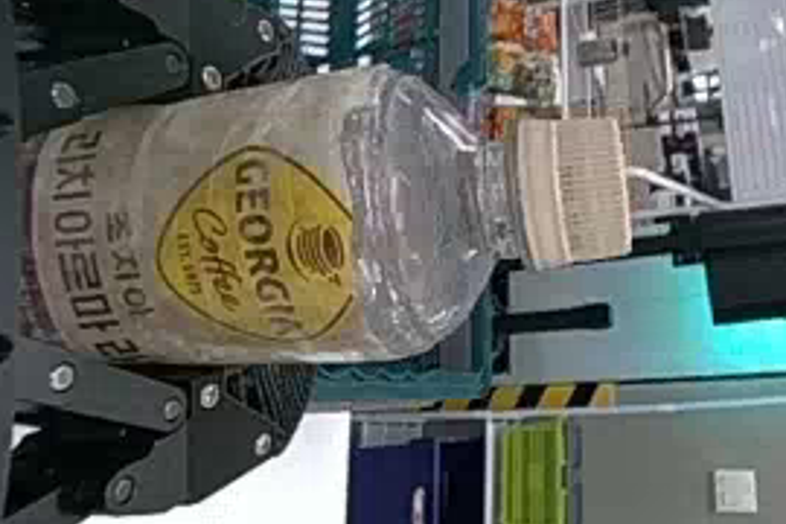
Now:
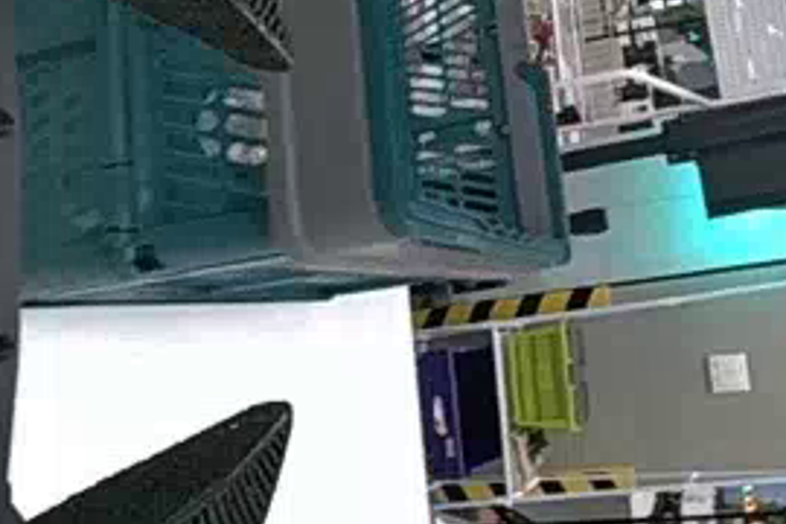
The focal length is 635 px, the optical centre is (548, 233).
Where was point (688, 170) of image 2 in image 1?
[696, 272]
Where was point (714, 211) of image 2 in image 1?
[720, 317]
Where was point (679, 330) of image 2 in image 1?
[685, 438]
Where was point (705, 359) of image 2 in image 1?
[711, 473]
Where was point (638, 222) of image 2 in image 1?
[646, 321]
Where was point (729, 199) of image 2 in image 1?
[735, 306]
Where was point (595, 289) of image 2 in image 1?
[600, 386]
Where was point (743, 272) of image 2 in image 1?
[757, 381]
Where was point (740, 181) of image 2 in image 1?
[749, 290]
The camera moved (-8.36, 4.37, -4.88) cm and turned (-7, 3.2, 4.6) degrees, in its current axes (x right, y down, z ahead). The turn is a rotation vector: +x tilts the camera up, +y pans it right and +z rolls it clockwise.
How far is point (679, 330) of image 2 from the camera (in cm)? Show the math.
In image 1: (685, 438)
Lens distortion: small
With the camera's turn undone = (685, 438) rotated by (7, -3.2, -4.6) degrees = (657, 344)
Shift in x = 657 - 679 = -22 px
Pixels from centre = 657 - 548 = 109 px
Depth = (focal length * move right - pixels from centre * move ahead) / shift = (635 * (-8.36) - 109 * (-4.88)) / (-22) = (-5308.6 - (-531.92)) / (-22) = -4776.68 / (-22) = 217.1 cm
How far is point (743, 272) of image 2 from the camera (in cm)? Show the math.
In image 1: (757, 381)
Lens distortion: small
With the camera's turn undone = (757, 381) rotated by (7, -3.2, -4.6) degrees = (723, 284)
Shift in x = 723 - 743 = -20 px
Pixels from centre = 723 - 548 = 175 px
Depth = (focal length * move right - pixels from centre * move ahead) / shift = (635 * (-8.36) - 175 * (-4.88)) / (-20) = (-5308.6 - (-854)) / (-20) = -4454.6 / (-20) = 222.7 cm
